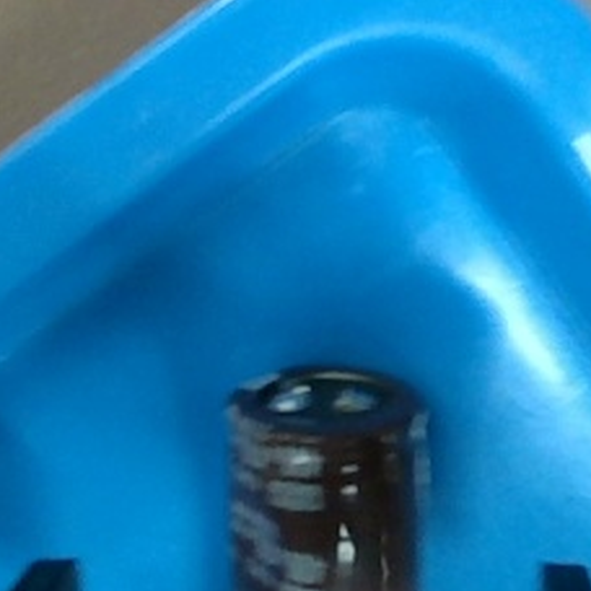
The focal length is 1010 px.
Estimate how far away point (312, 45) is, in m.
0.125
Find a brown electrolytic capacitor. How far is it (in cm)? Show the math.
Position in the image: (327, 587)
Endpoints: (234, 583), (416, 583)
Apparent span = 416 - 234 = 182 px
Physical span: about 2.7 cm
Depth = focal length * physical span / apparent span = 1010 * 2.7 / 182 = 15.0 cm
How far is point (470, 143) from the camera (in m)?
0.154
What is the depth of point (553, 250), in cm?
16.1
